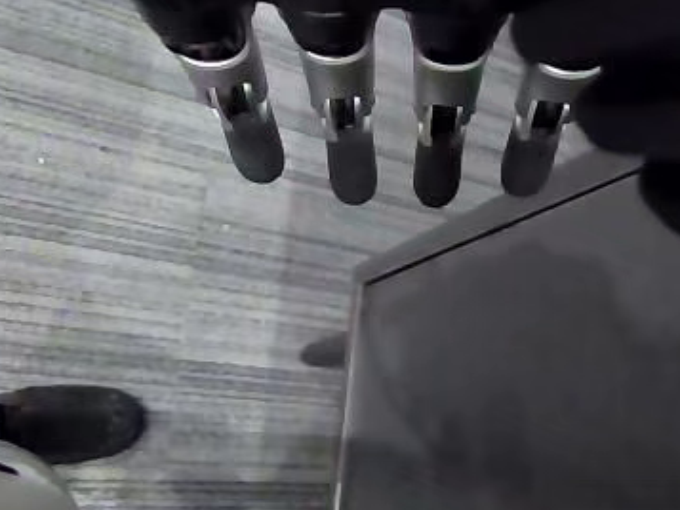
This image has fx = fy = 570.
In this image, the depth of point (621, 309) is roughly 190 millimeters.
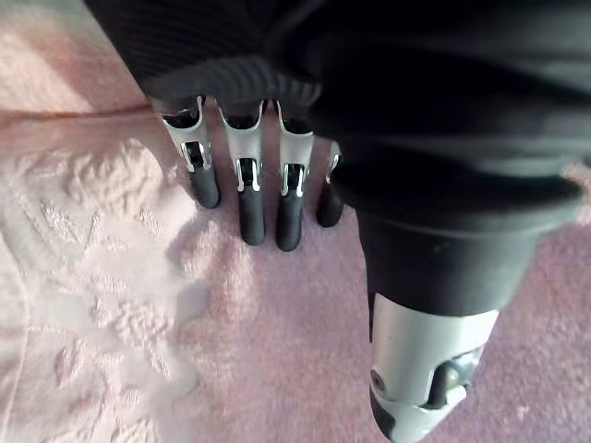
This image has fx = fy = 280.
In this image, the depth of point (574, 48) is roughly 39 millimeters.
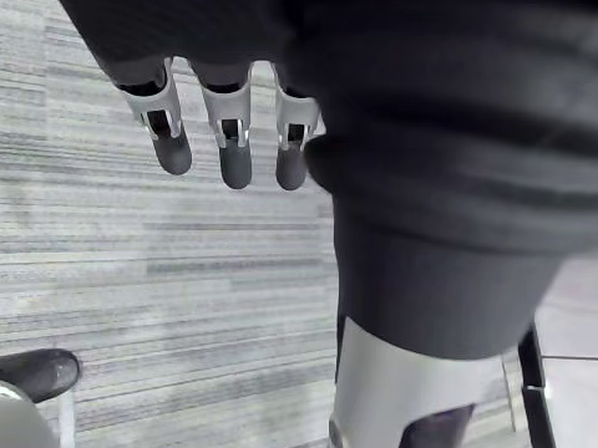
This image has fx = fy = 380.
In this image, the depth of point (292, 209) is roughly 727 millimeters.
